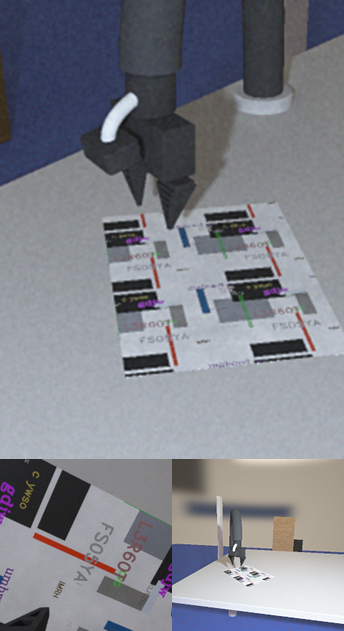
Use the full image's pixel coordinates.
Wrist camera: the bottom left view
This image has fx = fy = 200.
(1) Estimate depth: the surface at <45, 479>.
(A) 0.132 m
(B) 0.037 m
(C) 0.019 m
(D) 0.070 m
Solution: (A)
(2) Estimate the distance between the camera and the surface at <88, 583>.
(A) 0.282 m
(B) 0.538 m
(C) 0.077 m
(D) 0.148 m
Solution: (D)
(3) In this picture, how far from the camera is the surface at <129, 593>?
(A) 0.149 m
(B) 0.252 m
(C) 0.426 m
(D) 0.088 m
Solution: (A)
